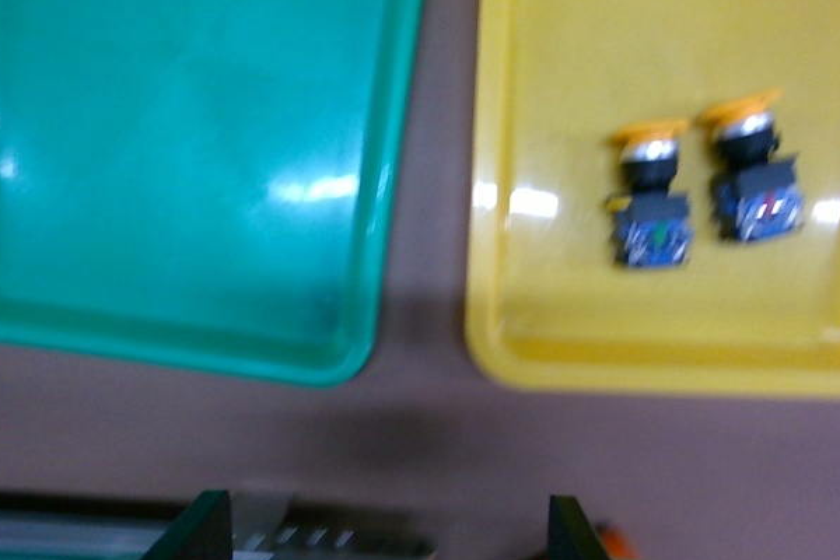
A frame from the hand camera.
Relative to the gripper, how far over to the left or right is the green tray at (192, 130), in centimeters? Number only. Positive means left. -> 12.2
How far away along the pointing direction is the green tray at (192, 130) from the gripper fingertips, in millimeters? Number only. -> 159
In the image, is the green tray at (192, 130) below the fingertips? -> no
